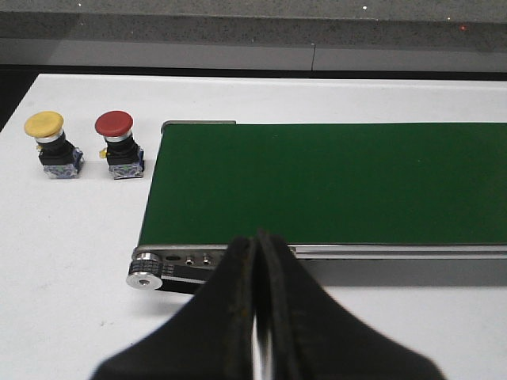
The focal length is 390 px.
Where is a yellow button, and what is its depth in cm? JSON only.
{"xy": [44, 124], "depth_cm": 40.6}
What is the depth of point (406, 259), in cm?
33.4
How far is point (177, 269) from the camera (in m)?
0.31
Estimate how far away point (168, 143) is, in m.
0.40
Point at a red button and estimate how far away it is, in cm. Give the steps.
Pixel: (115, 123)
Edges: (95, 123), (132, 123)
Size in pixels = 132 − 95 = 37 px
Physical size ≈ 3.7 cm
Distance = focal length × physical size ÷ size in pixels = 390 × 3.7 ÷ 37 = 39.0 cm
